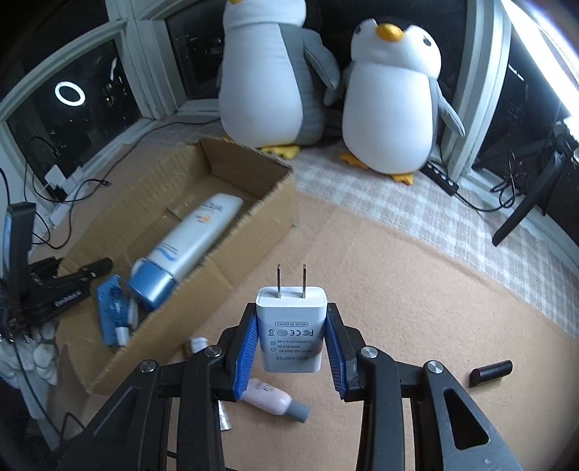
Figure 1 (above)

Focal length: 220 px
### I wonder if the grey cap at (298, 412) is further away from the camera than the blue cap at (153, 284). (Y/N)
N

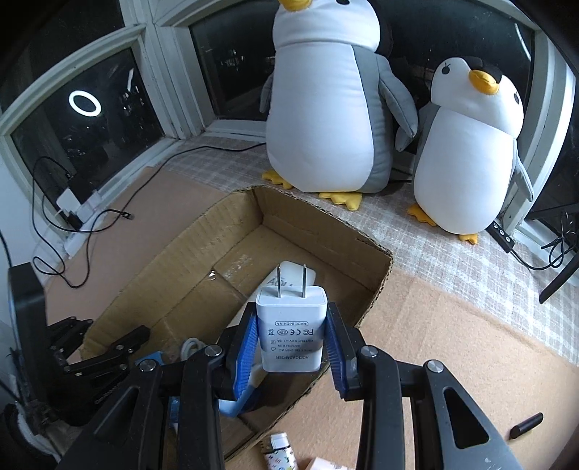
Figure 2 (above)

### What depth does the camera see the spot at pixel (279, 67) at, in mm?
about 195mm

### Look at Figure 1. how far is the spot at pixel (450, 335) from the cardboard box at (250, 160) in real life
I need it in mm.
about 265mm

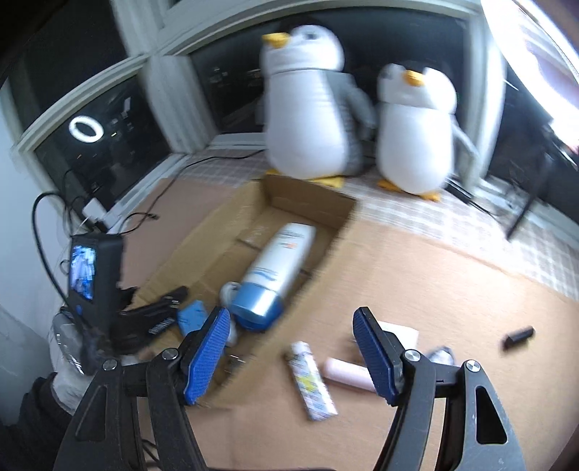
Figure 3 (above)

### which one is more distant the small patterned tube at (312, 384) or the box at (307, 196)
the box

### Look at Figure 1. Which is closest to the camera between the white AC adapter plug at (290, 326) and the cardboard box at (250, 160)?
the white AC adapter plug

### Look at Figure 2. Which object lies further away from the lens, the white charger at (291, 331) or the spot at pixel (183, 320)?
the spot at pixel (183, 320)

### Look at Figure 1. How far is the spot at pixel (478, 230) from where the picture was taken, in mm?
about 215mm

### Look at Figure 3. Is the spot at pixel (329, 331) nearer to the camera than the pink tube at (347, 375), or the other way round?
the pink tube at (347, 375)

